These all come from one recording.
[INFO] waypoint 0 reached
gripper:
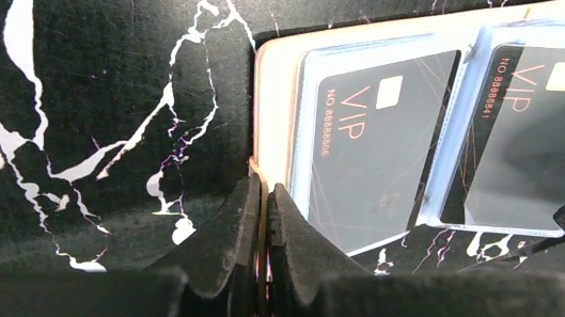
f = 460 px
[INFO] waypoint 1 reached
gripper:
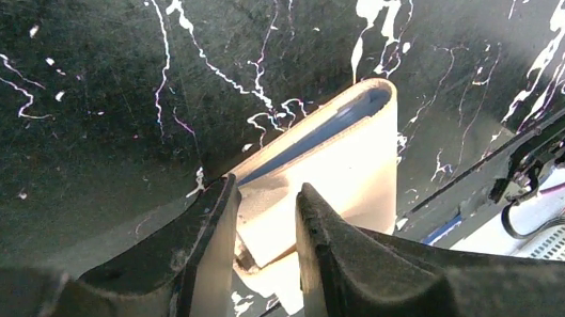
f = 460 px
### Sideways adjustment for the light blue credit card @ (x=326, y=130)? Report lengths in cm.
2.2 cm right

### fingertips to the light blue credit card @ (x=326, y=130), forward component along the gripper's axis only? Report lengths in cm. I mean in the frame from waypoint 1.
2.1 cm

